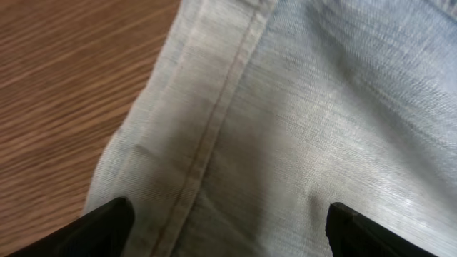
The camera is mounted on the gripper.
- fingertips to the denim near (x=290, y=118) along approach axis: 4.7 cm
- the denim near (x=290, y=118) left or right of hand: right
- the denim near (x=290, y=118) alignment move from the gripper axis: 3.5 cm to the right and 2.1 cm up
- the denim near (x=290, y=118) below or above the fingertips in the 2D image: above
